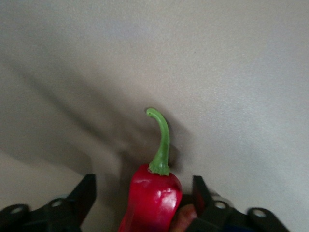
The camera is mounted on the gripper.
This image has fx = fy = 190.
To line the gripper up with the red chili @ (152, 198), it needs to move 8 millimetres to the right.
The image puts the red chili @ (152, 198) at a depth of 134 millimetres.
